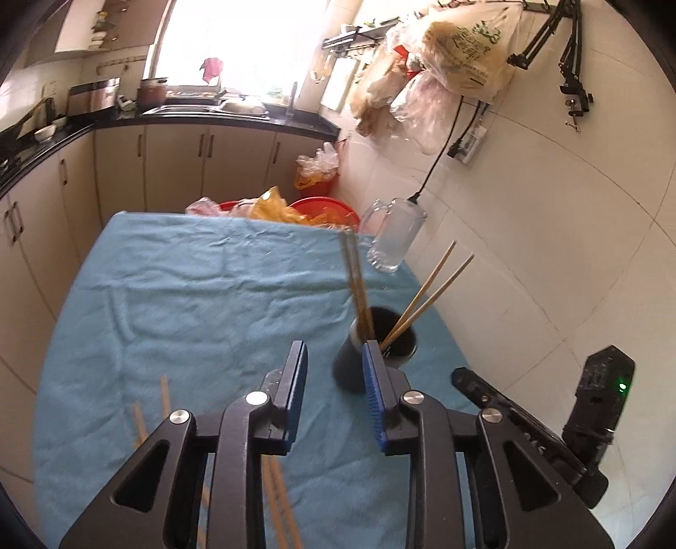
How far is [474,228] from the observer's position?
566 millimetres

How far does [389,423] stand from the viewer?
0.072m

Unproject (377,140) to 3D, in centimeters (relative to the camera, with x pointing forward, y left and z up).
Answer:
(94.7, -17.1, 57.8)

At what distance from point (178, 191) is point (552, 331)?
170.1cm

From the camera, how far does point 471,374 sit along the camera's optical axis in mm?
182

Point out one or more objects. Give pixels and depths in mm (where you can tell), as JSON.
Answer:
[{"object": "clear glass mug", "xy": [395, 235]}, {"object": "dark cup", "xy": [350, 363], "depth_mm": 302}, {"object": "blue cloth", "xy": [190, 296], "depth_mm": 351}]

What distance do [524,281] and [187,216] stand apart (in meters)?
0.734

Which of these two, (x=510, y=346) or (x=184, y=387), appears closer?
(x=184, y=387)

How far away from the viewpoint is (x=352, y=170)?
1.145 metres

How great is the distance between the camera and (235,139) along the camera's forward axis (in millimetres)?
1151

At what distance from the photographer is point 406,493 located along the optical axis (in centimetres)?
23.2

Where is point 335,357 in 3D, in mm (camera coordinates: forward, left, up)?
(361, 0, -108)

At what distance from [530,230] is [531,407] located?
0.376 metres

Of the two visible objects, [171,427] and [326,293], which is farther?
[326,293]

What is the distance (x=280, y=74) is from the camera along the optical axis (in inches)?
53.89

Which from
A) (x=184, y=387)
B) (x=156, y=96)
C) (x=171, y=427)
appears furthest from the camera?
(x=156, y=96)

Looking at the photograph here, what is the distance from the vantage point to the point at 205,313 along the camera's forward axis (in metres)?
0.341

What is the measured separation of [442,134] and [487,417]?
0.746 metres
